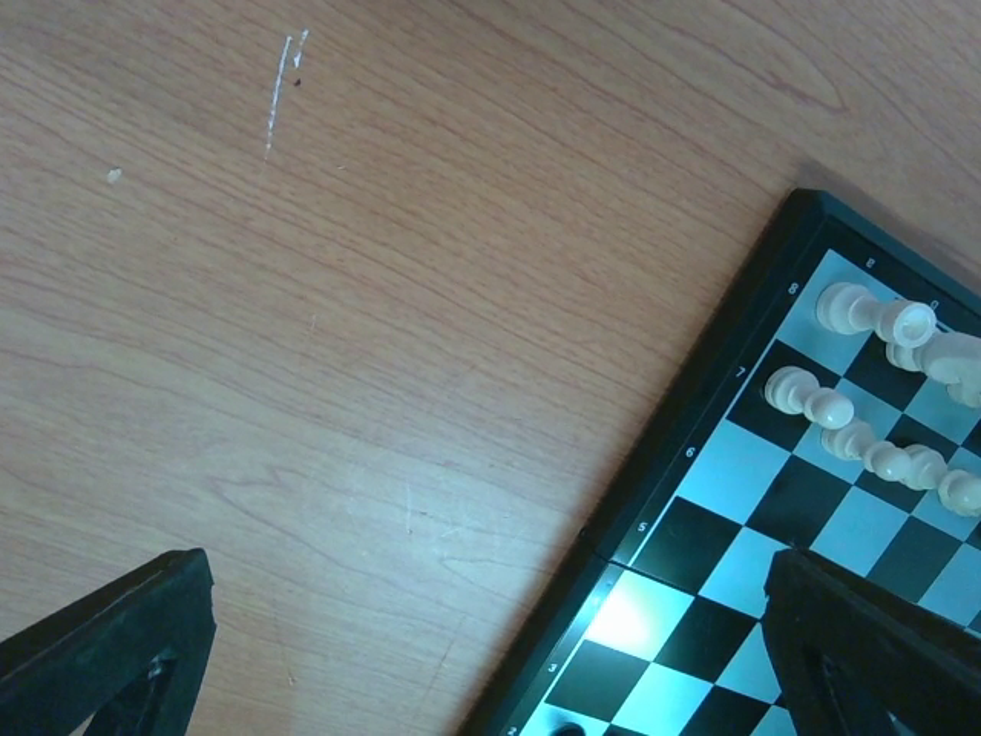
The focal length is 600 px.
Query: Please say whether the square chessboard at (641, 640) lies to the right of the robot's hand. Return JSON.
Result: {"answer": true}
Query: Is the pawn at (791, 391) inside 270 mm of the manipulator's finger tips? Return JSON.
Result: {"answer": true}
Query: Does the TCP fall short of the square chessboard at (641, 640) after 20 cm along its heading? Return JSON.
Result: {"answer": false}
